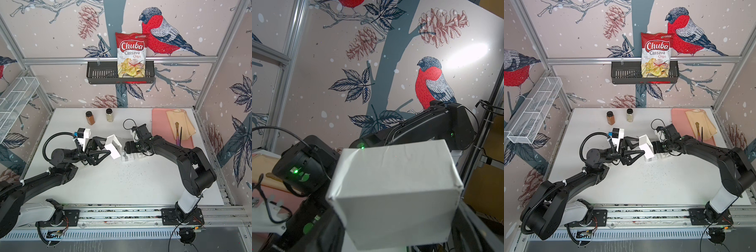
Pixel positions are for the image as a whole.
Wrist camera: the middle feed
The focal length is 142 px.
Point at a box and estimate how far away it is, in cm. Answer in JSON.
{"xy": [394, 192], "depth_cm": 7.3}
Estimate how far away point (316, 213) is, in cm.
22.3
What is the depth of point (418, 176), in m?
0.078
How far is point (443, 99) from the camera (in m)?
0.720
